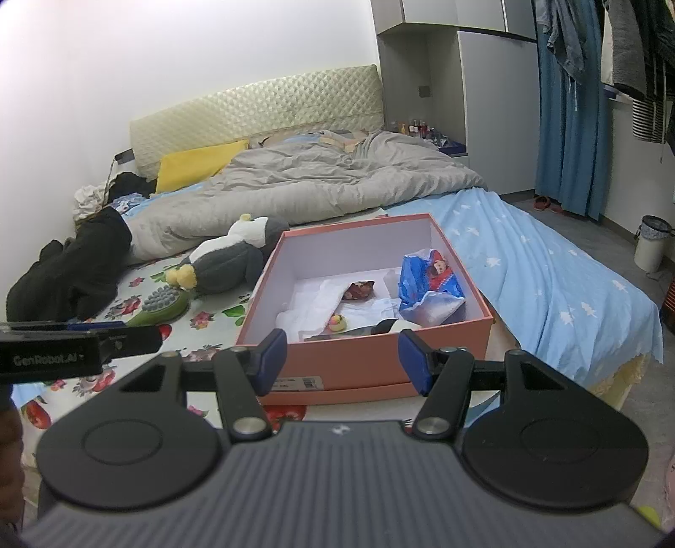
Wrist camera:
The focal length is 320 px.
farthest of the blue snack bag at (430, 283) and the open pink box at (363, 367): the blue snack bag
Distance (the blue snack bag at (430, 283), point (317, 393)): 0.250 m
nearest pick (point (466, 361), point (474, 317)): point (466, 361)
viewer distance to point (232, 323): 0.584 m
